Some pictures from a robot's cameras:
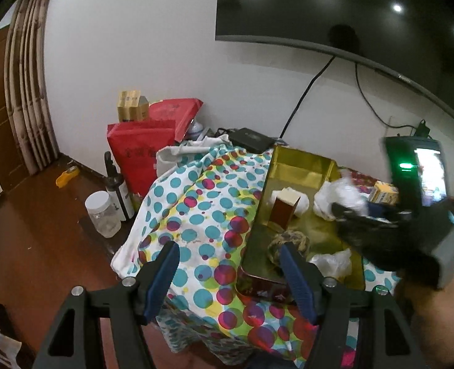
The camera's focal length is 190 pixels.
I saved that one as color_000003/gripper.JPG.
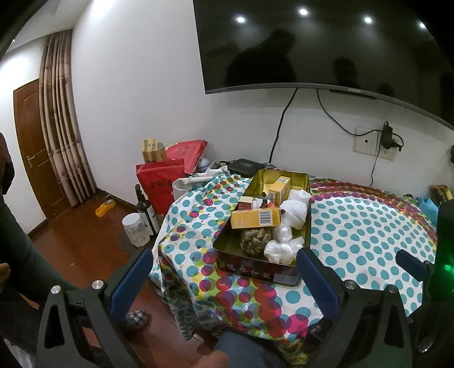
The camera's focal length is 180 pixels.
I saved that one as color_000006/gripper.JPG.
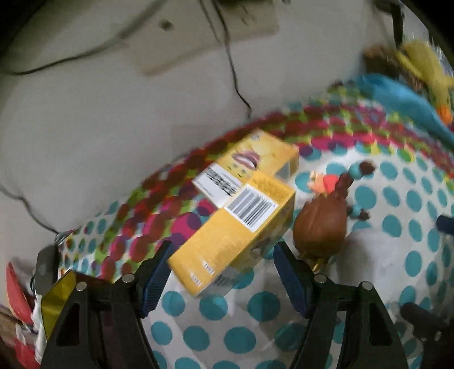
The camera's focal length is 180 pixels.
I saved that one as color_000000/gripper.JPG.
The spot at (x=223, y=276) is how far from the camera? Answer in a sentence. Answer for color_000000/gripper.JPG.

That's 9.3 centimetres.

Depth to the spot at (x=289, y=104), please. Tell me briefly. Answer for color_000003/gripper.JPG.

Estimated at 49.5 centimetres.

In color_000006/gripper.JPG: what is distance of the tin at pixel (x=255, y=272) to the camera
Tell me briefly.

25.4 centimetres or so.

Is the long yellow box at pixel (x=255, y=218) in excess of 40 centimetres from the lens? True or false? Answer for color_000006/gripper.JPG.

false

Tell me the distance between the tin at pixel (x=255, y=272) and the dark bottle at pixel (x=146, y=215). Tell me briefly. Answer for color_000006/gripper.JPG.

approx 43.5 centimetres

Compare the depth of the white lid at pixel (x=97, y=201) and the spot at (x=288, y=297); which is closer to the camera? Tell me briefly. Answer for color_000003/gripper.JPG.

The spot at (x=288, y=297).

